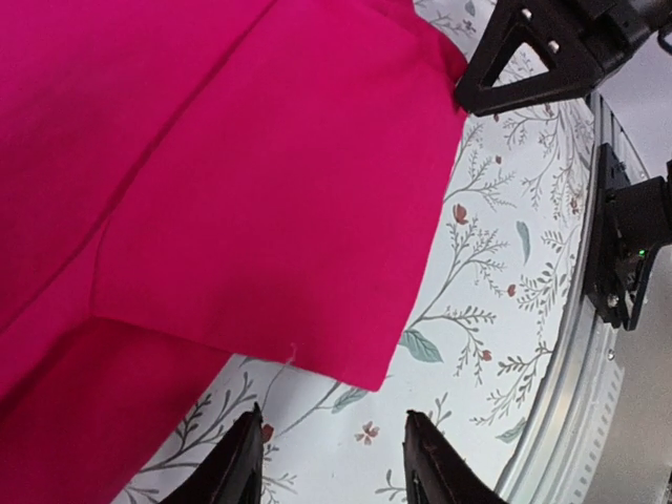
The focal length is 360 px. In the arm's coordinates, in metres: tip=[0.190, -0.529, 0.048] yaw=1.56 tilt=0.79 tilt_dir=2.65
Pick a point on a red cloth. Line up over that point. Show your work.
Red cloth: at (225, 170)
Going straight down, the gripper lands at: (289, 403)
Error right in the picture: about -0.031 m
Error up in the picture: about 0.087 m
Picture right, in the arm's axes = (cos(yaw), sin(yaw)) = (cos(1.56), sin(1.56)) = (0.011, 1.000)
Picture up, in the arm's axes = (-sin(yaw), cos(yaw)) = (-1.000, 0.011)
Move = error right * picture right + error up * picture up = -0.031 * (0.011, 1.000) + 0.087 * (-1.000, 0.011) = (-0.087, -0.030) m
Target = tip + move = (0.190, -0.529) + (-0.087, -0.030) = (0.103, -0.559) m
Distance to move = sqrt((-0.087)^2 + (-0.030)^2) = 0.092 m
Already lined up (within 0.02 m)? 0.092 >= 0.02, so no
